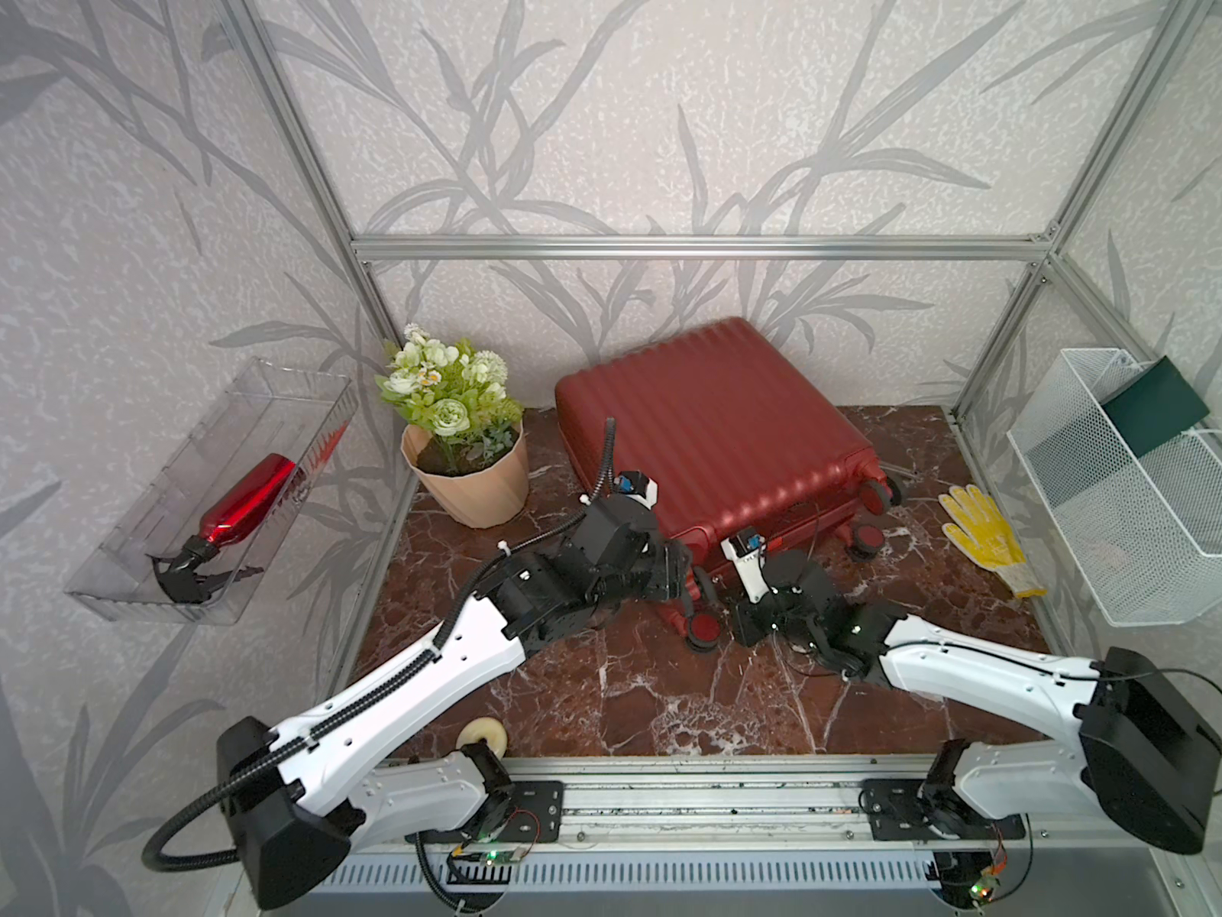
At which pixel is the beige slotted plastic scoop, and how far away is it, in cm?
(894, 445), 117.8 cm
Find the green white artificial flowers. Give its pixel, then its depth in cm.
(472, 418), 86.2 cm
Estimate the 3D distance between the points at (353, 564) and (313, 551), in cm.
12.0
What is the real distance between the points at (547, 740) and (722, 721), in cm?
25.5
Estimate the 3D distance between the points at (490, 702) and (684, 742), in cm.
29.7
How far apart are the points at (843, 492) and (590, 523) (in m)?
0.473
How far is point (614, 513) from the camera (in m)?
0.526
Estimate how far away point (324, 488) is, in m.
0.933
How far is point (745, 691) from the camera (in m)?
0.857
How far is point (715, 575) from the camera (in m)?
0.834
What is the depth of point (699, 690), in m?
0.859
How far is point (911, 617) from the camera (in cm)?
59.5
